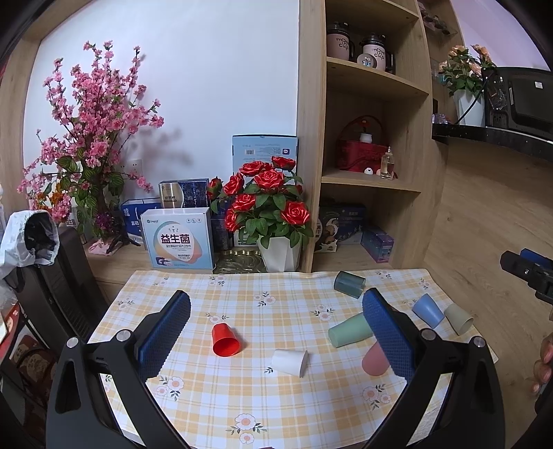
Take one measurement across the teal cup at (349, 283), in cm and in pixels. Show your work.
Actual size ≈ 7.1 cm
Edges: (345, 294), (353, 273)
Apparent size = √((353 - 345)² + (294 - 273)²) = 22 px
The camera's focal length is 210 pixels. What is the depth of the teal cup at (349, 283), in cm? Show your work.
Depth = focal length × actual size / apparent size = 210 × 7.1 / 22 = 67.8 cm
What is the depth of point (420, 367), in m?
0.05
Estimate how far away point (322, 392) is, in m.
0.34
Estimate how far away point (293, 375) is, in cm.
38.7
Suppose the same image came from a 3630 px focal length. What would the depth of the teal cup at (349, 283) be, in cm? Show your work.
Depth = focal length × actual size / apparent size = 3630 × 7.1 / 22 = 1171.5 cm
